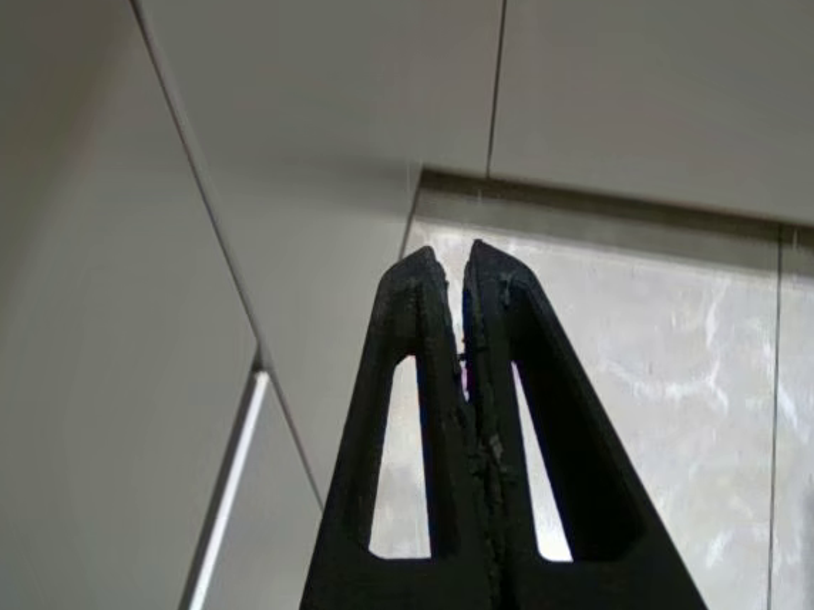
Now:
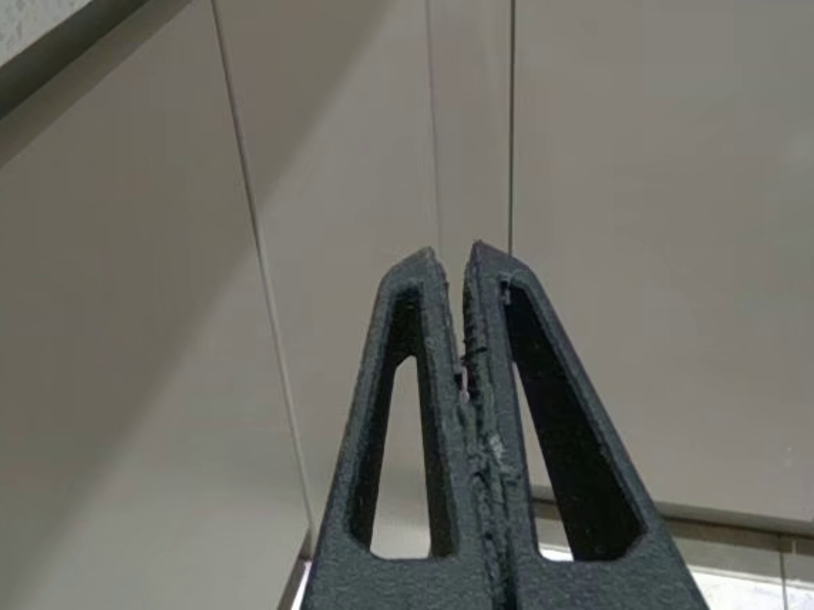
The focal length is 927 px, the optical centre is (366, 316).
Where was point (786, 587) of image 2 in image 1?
[781, 286]
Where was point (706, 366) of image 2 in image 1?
[740, 57]
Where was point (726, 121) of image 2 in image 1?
out of view
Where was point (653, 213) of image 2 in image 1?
out of view
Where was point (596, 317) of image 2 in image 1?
out of view
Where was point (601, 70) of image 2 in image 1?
out of view
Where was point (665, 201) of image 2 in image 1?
out of view
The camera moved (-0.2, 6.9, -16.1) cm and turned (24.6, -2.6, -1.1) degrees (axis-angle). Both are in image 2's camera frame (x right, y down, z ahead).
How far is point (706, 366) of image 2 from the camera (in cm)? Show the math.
Match in image 1: (740, 57)
Lens distortion: small
Corrected for the turn = (740, 57) rotated by (-24.6, 2.6, 1.1) degrees = (782, 469)
Disparity in y = 469 - 366 = 103 px
Pixels from centre = 469 - 316 = 153 px
Depth = (focal length × move down - pixels from centre × move ahead) / disparity = (927 × 6.9 - 153 × (-16.1)) / 103 = (6396.3 - (-2463.3)) / 103 = 8859.6 / 103 = 86.0 cm
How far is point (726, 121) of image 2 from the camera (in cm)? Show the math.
Match in image 1: out of view, so can't triangulate
Depth by eye ≈ 71.4 cm
